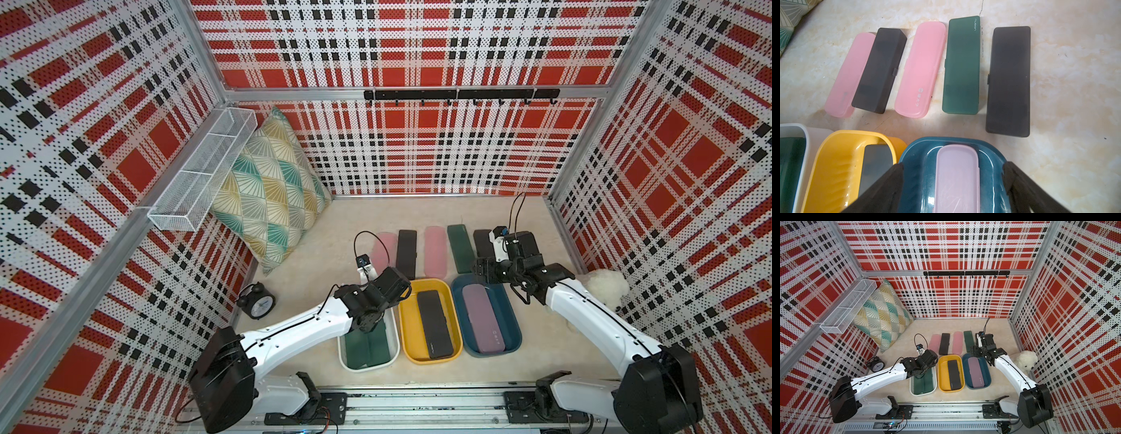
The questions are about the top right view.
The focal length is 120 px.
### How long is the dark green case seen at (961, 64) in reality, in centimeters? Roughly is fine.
21 centimeters

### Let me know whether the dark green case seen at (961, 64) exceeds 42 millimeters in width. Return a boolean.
true

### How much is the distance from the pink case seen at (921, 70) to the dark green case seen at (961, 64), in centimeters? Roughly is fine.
9 centimeters

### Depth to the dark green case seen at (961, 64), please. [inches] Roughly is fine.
10 inches

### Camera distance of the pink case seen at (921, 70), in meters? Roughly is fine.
0.27 meters

